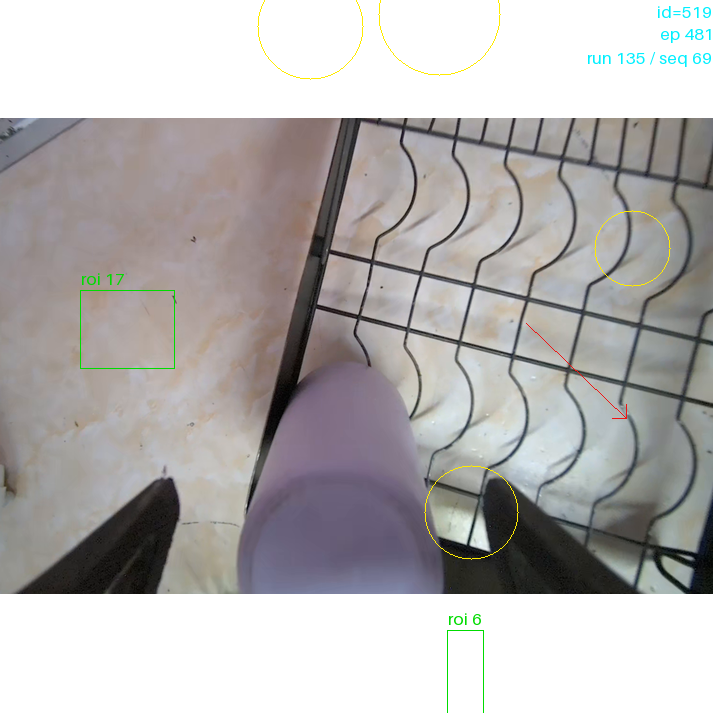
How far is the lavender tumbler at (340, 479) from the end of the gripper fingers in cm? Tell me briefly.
About 0.8 cm.
